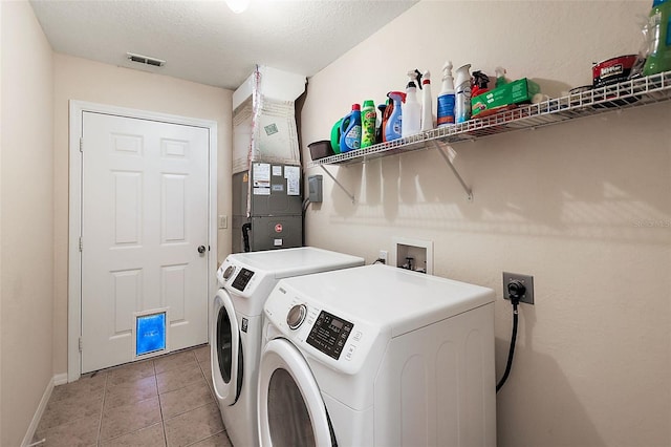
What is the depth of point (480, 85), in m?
1.24
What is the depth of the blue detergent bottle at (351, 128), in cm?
175.0
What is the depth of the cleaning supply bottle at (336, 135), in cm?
192.9
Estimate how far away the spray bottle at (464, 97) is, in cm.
122.1
